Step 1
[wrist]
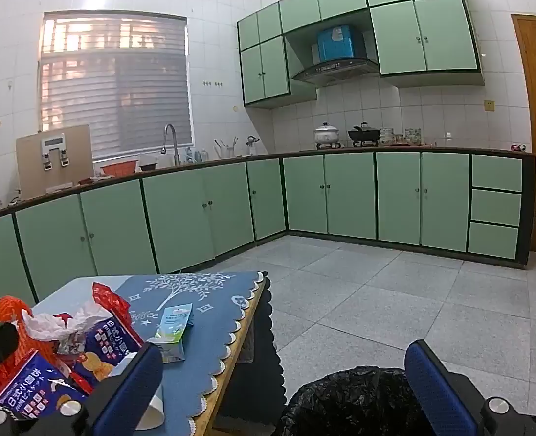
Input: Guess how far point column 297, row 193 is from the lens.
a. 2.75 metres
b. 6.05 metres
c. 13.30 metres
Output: a
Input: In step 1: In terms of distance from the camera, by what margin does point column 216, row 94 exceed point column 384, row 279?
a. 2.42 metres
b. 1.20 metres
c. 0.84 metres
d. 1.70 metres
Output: b
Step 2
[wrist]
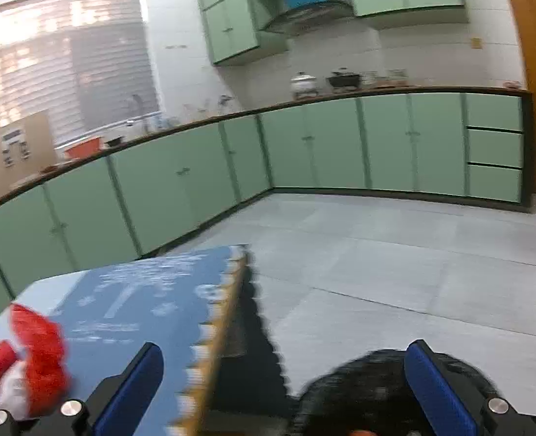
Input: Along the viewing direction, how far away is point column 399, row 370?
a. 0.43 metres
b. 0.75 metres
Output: a
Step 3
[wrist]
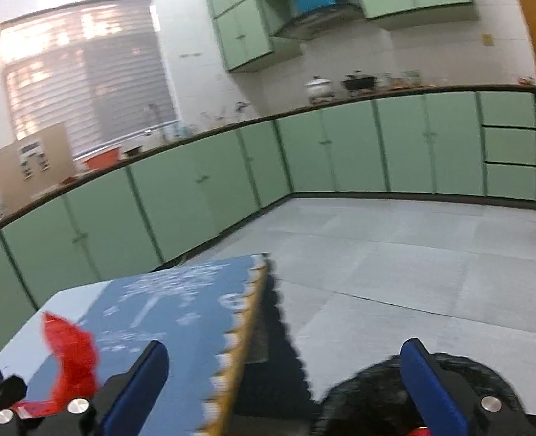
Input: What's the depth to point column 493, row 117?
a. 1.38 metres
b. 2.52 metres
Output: a
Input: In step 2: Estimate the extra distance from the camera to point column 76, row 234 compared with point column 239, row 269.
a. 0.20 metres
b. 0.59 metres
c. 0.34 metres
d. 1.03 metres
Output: d
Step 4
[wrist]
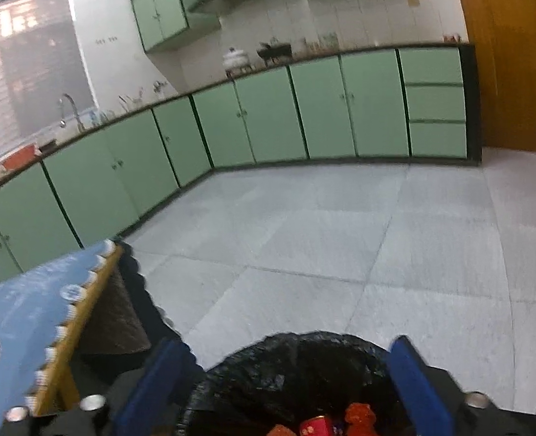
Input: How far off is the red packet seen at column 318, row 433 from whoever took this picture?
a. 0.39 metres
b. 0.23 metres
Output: a
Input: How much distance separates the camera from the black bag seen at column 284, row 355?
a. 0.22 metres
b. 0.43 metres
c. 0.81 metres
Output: b
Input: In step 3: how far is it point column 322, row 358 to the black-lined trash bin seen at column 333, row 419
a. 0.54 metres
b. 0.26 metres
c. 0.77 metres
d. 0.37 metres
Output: a
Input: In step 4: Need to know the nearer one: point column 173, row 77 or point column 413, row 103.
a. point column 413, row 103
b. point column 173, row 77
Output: a
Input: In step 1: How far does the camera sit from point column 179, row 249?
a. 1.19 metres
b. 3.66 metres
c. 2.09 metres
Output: c
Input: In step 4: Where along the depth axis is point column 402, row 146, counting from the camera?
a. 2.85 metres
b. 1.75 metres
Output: b
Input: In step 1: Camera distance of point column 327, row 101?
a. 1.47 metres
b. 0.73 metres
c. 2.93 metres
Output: c
